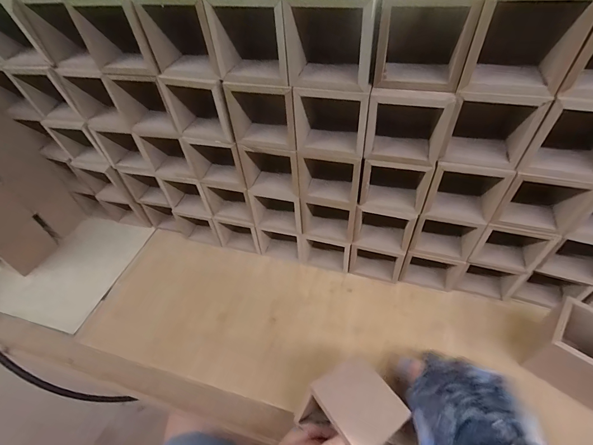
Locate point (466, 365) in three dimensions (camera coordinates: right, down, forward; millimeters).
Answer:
(158, 133, 293)

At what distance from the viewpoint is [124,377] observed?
346mm

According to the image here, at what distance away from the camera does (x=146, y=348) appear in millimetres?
360

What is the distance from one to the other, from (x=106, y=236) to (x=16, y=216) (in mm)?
107

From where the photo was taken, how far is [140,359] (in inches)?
13.90

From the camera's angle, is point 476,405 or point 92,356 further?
point 92,356

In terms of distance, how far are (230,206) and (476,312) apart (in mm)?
329

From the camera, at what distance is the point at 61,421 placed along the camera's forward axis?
1.757 ft

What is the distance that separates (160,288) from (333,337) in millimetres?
233

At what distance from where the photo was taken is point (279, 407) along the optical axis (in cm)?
32.0

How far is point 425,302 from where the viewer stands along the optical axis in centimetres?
38.2

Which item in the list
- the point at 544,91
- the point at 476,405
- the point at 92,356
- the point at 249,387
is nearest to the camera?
the point at 544,91

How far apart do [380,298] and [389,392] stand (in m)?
0.136

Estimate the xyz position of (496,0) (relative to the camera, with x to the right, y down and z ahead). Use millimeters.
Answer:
(118, -132, 188)

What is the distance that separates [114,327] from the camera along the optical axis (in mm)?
384

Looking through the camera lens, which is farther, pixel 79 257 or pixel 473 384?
pixel 79 257

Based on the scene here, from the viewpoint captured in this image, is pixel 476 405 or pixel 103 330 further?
pixel 103 330

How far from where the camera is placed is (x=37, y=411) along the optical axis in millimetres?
534

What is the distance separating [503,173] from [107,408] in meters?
0.682

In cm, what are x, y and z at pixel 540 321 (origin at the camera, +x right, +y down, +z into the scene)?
(26.8, 10.9, 34.9)

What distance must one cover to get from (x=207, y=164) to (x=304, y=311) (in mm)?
211

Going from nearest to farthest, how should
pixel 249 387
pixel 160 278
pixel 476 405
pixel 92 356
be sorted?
pixel 476 405, pixel 249 387, pixel 92 356, pixel 160 278

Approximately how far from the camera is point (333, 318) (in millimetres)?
377
